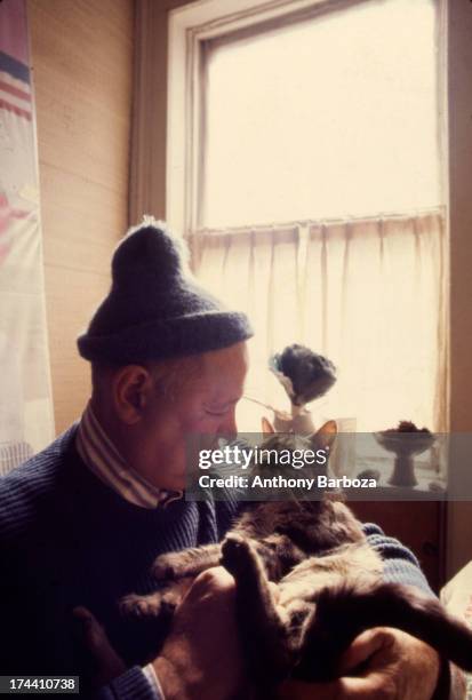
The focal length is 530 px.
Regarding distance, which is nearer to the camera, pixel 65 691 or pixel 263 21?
pixel 65 691

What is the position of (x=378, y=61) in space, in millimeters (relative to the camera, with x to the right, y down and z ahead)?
(489, -988, 1798)

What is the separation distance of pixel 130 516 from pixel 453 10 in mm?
1709

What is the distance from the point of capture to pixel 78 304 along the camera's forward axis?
5.94 feet

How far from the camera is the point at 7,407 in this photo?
1.45 metres

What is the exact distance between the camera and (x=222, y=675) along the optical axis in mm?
444

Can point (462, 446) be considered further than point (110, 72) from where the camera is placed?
No

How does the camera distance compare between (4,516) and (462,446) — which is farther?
(462,446)

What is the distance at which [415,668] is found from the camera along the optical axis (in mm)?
492

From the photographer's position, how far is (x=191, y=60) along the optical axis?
6.91ft

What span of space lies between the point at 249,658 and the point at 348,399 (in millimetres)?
1333

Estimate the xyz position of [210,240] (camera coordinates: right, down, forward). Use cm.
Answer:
(-10, -42, 202)

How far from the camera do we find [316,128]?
1890mm

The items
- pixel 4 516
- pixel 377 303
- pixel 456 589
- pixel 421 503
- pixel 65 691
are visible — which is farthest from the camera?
pixel 377 303

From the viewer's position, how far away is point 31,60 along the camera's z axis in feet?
5.34

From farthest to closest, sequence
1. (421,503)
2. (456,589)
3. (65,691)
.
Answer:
(421,503) > (456,589) > (65,691)

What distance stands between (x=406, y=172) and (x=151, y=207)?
947mm

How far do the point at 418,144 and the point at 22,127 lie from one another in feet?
4.06

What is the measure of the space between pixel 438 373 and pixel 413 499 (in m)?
0.42

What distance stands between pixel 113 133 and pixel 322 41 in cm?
83

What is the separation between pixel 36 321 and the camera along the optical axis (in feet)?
5.08

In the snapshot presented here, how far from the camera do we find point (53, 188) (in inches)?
67.7

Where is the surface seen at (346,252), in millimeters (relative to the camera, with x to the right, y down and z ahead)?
(371, -327, 1760)
